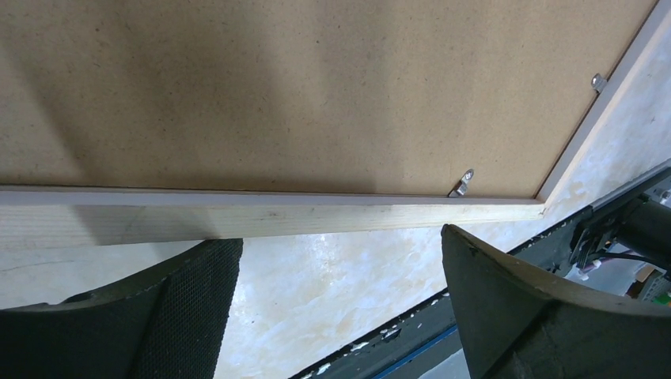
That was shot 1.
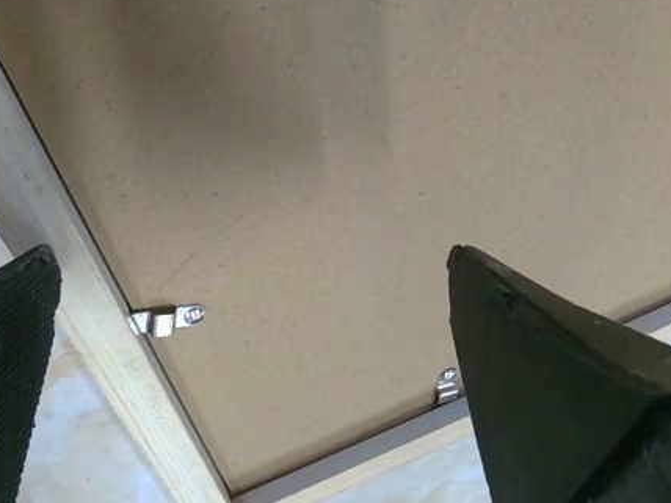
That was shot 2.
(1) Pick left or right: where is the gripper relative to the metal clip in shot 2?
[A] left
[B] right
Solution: [B] right
